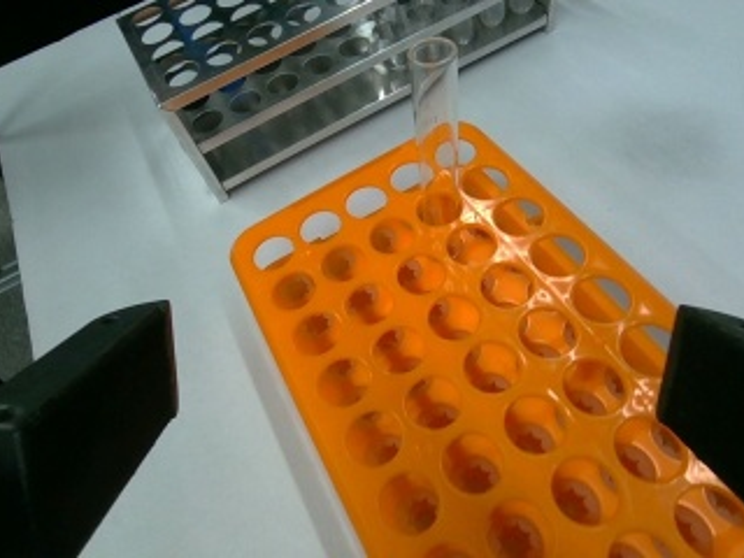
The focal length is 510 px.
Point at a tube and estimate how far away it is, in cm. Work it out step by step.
Position in the image: (435, 52)
Edges: (413, 131), (455, 131)
Size in pixels = 455 - 413 = 42 px
Actual size ~ 1.4 cm
Distance = focal length * actual size / size in pixels = 510 * 1.4 / 42 = 17.0 cm
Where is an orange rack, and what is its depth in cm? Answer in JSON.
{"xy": [466, 333], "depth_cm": 18.1}
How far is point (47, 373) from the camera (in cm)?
6.7
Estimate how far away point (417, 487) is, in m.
0.154
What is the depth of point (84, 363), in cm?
6.9
